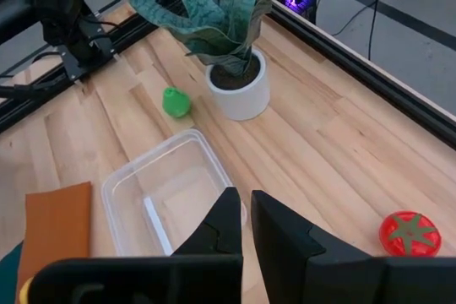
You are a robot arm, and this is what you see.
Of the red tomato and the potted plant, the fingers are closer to the red tomato.
